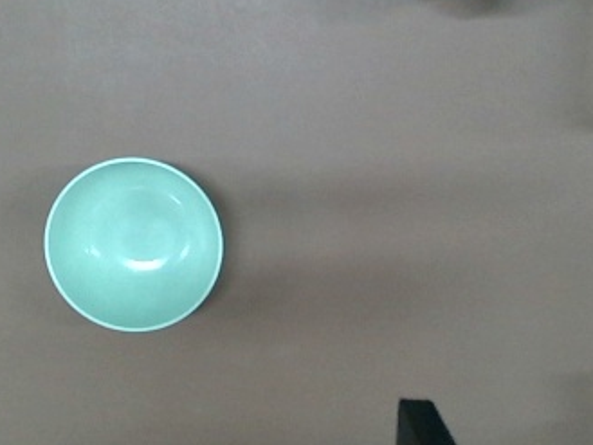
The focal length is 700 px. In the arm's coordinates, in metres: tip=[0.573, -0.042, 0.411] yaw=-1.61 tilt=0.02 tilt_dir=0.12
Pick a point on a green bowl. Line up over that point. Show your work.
Green bowl: at (134, 236)
Going straight down, the gripper lands at: (228, 186)
Gap right in the image ≈ -0.077 m
Gap up in the image ≈ -0.039 m
Image right, in the arm's axes = (cos(yaw), sin(yaw)) = (cos(-1.61), sin(-1.61)) = (-0.039, -0.999)
Image up, in the arm's axes = (-sin(yaw), cos(yaw)) = (0.999, -0.039)
Move = gap right × image right + gap up × image up = -0.077 × (-0.039, -0.999) + (-0.039) × (0.999, -0.039) = (-0.036, 0.078) m
New position = tip + move = (0.573, -0.042) + (-0.036, 0.078) = (0.537, 0.036) m
Distance to move = √((-0.036)² + 0.078²) = 0.086 m
Lined up to begin with (within 0.02 m)? 0.086 ≥ 0.02, so no
